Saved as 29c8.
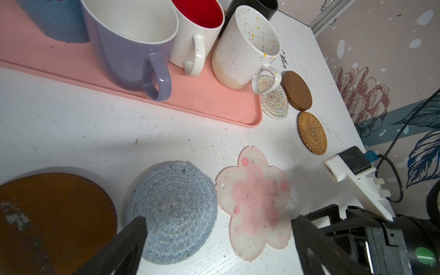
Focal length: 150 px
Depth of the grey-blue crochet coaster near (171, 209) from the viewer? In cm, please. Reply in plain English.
It's about 18.4 cm away.
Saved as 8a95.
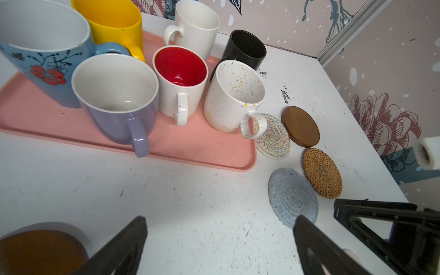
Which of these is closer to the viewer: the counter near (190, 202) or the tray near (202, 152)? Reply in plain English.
The counter is closest.
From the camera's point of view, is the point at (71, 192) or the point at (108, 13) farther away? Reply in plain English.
That's the point at (108, 13).
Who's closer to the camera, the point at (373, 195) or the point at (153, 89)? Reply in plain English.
I'd say the point at (153, 89).
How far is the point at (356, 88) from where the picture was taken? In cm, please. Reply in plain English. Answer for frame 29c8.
About 57.9 cm from the camera.
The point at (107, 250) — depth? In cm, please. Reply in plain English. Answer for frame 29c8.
Somewhere near 6.8 cm.
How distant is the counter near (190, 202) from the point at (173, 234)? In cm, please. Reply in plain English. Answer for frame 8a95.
It's about 4.3 cm.
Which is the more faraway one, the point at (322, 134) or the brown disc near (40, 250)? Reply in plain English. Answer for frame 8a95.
My answer is the point at (322, 134).
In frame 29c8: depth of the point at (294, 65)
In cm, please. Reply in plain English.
46.8 cm or so.
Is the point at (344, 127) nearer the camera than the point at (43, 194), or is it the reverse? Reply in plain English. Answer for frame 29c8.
The point at (43, 194) is closer.
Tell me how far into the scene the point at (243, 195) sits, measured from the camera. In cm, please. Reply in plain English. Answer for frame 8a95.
Roughly 26.4 cm.
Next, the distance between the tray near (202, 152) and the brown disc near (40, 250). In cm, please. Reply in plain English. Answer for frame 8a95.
That's roughly 20.5 cm.
